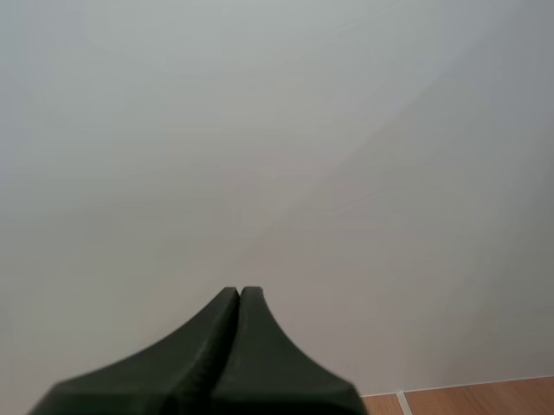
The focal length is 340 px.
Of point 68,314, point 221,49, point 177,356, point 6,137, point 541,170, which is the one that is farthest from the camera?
point 68,314

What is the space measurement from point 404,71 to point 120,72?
0.283 metres

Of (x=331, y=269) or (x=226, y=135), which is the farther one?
(x=331, y=269)

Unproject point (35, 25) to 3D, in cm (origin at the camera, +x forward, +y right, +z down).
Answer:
(31.9, -23.3, -17.8)

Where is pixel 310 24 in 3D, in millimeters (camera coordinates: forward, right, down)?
(316, 30, -177)

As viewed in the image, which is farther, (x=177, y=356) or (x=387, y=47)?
(x=387, y=47)

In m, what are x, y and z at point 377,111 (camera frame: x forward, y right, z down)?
(0.350, 0.103, -0.104)

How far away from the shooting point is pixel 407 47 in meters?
0.326

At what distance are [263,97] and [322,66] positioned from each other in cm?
6.6

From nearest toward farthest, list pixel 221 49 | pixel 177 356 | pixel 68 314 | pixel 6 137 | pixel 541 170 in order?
pixel 177 356 → pixel 221 49 → pixel 6 137 → pixel 541 170 → pixel 68 314

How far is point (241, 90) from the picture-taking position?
339mm

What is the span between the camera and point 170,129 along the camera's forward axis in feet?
1.159

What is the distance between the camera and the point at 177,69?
0.331 meters

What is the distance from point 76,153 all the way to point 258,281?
0.847ft

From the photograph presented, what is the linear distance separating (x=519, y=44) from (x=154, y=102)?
1.209 ft

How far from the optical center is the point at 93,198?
383 mm

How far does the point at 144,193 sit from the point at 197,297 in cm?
15.6

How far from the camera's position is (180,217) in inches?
15.56

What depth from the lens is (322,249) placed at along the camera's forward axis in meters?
0.418

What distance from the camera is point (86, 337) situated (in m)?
0.468

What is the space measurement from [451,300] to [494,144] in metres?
0.216

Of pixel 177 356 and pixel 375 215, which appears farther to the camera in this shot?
pixel 375 215

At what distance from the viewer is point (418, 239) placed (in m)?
0.416
